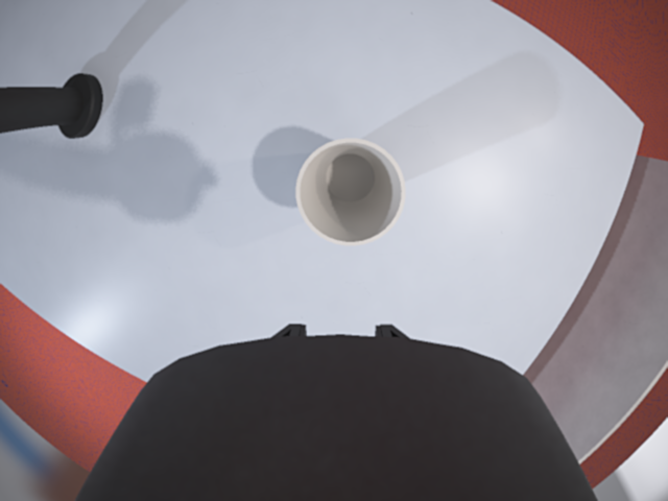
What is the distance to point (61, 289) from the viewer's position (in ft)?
1.25

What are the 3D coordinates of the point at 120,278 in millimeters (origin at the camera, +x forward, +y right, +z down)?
(360, -311, 40)

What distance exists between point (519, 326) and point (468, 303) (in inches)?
3.95

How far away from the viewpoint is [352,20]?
239 millimetres

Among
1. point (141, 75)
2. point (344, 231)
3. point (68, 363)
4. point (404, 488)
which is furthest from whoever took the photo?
point (68, 363)

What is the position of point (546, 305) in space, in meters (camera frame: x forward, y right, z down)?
(0.342, 0.296, 0.076)

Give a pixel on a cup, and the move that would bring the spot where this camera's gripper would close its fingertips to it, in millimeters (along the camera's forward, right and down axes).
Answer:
(351, 192), offset (203, 15, -86)

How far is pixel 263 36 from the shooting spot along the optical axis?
0.25 m

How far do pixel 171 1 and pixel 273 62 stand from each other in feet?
0.54

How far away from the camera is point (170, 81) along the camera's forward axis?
0.27 metres

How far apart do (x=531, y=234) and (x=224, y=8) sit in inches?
17.19

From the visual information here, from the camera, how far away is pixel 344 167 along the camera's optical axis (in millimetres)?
292

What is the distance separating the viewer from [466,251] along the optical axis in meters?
0.32

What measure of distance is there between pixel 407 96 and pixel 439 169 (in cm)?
8.2

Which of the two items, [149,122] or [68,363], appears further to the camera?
[68,363]

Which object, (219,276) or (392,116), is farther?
(219,276)

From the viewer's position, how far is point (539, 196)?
0.957ft

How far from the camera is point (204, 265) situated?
13.54 inches
